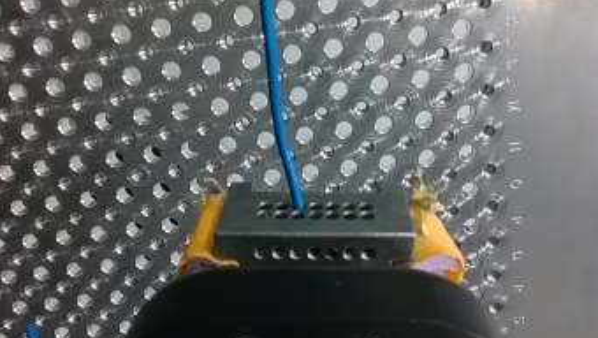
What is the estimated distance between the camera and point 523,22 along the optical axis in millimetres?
244

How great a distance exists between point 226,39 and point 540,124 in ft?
0.522

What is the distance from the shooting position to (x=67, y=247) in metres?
0.298

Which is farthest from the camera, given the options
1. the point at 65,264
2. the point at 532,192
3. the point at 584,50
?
the point at 65,264

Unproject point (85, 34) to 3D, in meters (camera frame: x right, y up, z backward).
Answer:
(-0.104, 0.065, -0.262)

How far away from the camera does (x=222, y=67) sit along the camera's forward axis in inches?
10.29

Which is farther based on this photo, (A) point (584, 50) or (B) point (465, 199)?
(B) point (465, 199)

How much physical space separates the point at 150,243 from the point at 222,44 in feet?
0.383

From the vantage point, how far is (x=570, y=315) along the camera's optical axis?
0.939 feet

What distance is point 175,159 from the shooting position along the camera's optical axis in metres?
0.277

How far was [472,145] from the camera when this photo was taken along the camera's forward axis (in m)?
0.263

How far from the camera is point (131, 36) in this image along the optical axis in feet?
0.854

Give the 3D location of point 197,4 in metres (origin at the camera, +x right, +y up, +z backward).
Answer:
(-0.048, 0.078, -0.253)

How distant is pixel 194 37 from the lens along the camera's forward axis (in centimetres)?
25.8

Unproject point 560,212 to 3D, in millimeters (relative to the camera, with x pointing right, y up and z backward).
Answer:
(135, -22, -269)

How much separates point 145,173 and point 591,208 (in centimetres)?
23.3

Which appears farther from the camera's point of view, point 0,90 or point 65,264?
point 65,264

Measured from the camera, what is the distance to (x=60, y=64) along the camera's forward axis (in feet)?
0.876

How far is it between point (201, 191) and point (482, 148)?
5.79 inches

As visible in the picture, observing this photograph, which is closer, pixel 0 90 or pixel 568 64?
pixel 568 64

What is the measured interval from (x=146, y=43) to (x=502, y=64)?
0.561 ft

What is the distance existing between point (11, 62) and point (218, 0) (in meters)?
0.110

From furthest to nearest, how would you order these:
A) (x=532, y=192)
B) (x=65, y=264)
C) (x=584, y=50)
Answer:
(x=65, y=264) > (x=532, y=192) > (x=584, y=50)
